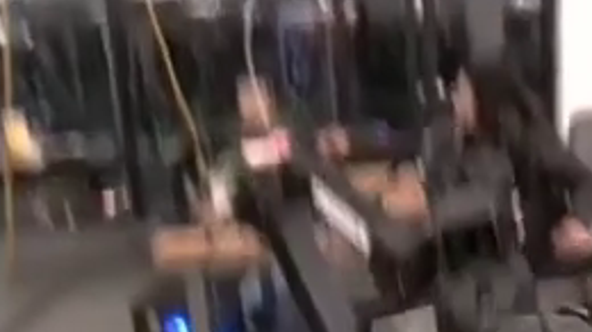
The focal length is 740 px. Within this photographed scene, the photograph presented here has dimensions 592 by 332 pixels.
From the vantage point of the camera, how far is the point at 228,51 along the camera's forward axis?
4.736 m

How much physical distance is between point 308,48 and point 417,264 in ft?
13.657

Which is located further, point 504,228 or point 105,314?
point 105,314

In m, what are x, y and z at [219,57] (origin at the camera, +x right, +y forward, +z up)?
(-0.428, 4.752, 0.648)

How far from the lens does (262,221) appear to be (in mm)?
832

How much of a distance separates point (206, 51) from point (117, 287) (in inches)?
59.01

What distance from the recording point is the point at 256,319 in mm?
3119

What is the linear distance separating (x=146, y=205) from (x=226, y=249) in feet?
9.443

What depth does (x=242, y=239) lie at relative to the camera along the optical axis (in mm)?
2186

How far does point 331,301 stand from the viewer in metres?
0.785

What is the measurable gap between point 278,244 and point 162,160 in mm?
4126

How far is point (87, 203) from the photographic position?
16.133 ft

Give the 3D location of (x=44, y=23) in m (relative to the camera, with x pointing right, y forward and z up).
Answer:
(-1.406, 4.772, 0.812)

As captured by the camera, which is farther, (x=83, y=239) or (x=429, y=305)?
(x=83, y=239)

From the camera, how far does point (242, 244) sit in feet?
7.017

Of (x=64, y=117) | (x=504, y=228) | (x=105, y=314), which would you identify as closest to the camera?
(x=504, y=228)

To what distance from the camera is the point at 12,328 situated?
150.36 inches

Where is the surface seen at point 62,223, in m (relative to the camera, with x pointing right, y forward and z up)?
(-1.384, 4.941, -0.370)

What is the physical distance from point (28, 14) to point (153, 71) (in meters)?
0.737

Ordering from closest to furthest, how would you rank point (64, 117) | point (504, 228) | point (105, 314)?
point (504, 228) → point (105, 314) → point (64, 117)

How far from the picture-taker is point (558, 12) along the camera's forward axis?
15.662 ft

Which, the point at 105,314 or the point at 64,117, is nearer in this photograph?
the point at 105,314

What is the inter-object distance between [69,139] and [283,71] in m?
1.340
